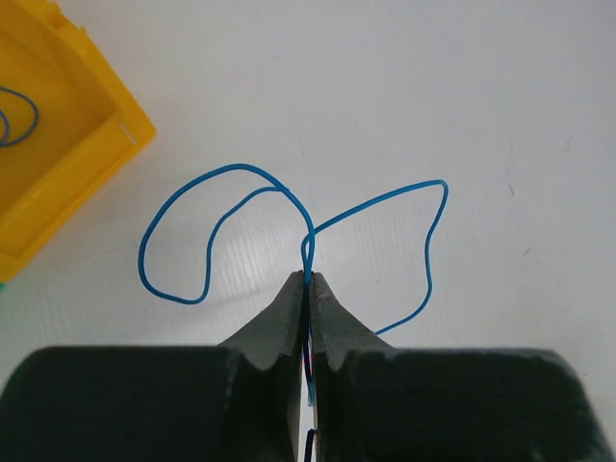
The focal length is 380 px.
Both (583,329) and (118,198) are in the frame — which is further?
(583,329)

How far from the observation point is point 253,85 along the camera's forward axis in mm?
283

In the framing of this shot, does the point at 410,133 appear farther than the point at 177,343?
Yes

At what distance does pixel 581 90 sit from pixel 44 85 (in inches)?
20.17

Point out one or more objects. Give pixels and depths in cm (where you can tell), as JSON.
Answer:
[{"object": "yellow bin", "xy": [96, 144], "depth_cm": 20.6}, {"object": "single thin blue cable", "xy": [231, 166]}]

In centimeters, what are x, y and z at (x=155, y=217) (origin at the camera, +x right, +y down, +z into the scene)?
(-10.7, -1.4, 25.9)

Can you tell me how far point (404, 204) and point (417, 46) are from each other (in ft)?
0.469

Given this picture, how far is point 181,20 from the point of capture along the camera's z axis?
26.2 centimetres

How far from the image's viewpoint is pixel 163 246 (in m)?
0.262

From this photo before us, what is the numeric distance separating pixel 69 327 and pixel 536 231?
0.432 metres

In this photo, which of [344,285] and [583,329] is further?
[583,329]

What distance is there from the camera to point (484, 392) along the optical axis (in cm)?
3.1

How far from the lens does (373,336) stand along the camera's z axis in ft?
0.279

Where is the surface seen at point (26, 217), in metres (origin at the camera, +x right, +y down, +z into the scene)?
(-0.148, -0.010, 0.194)

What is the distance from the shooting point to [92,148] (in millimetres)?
205

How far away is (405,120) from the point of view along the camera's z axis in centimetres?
33.4

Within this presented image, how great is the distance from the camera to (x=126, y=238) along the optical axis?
25.3 cm

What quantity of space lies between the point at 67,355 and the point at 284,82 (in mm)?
289
